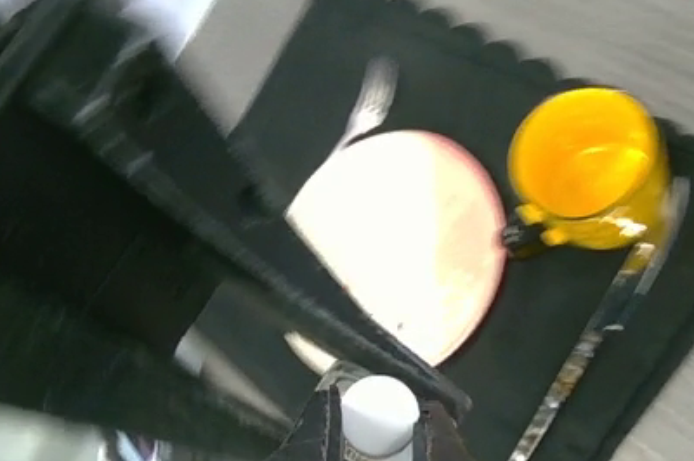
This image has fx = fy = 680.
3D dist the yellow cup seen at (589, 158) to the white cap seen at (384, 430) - 40.2 cm
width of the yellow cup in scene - 9.8 cm
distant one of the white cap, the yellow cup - the yellow cup
